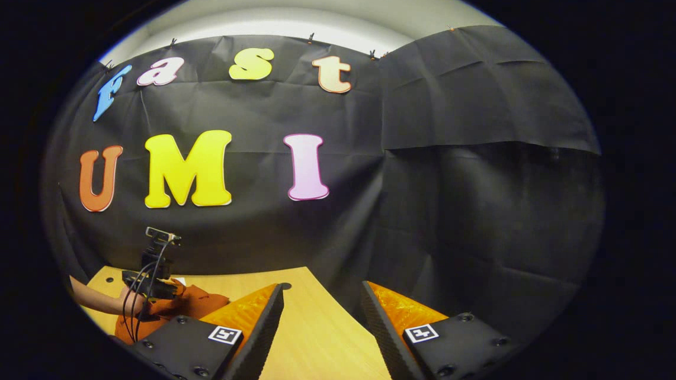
[INFO] the spot at pixel (x=205, y=237) depth from viewpoint: 22 inches
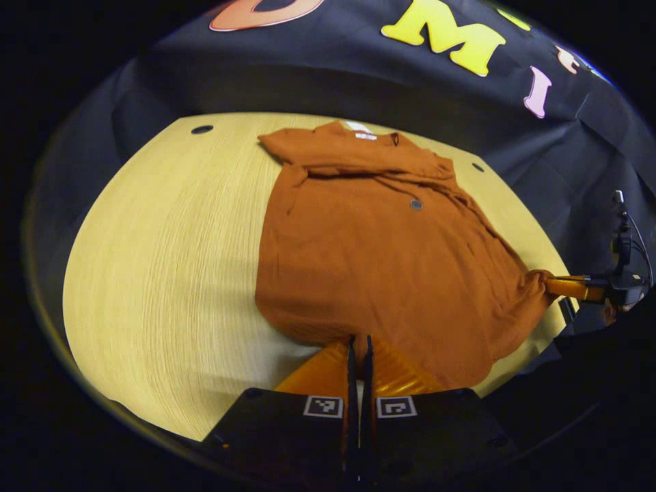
[INFO] the spot at pixel (x=356, y=255) depth from viewpoint: 10 inches
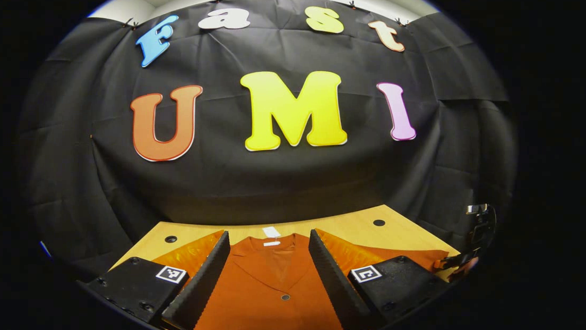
[INFO] the spot at pixel (x=383, y=99) depth from viewpoint: 26 inches
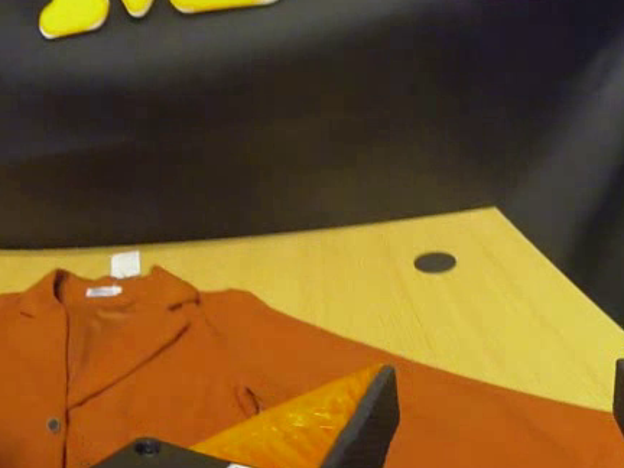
[INFO] the spot at pixel (x=519, y=20) depth from viewpoint: 21 inches
